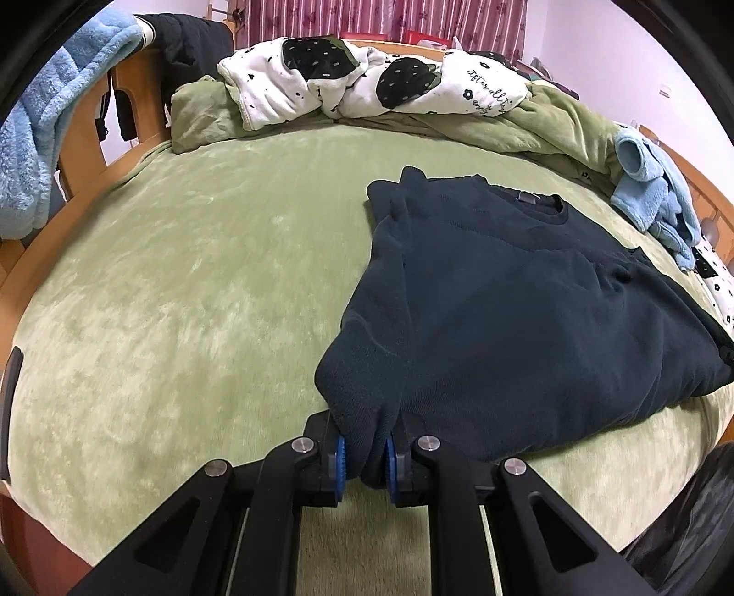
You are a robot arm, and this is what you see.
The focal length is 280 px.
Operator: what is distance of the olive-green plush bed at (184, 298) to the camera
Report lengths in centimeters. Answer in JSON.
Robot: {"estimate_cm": 20.0}
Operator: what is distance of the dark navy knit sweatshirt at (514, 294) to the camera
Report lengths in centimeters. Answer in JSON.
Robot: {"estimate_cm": 19.6}
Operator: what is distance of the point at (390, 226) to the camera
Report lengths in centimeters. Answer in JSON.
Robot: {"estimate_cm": 21.9}
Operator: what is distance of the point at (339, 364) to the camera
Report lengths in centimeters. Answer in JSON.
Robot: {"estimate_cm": 11.1}
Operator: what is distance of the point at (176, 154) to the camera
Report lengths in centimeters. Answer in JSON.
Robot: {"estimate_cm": 44.4}
